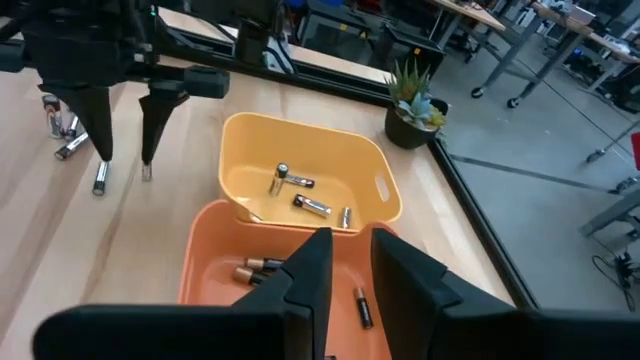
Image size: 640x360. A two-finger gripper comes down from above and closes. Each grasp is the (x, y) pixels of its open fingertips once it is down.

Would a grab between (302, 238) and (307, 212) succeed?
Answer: No

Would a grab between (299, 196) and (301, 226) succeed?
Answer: No

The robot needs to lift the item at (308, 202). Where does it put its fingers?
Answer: [[305, 192], [314, 227]]

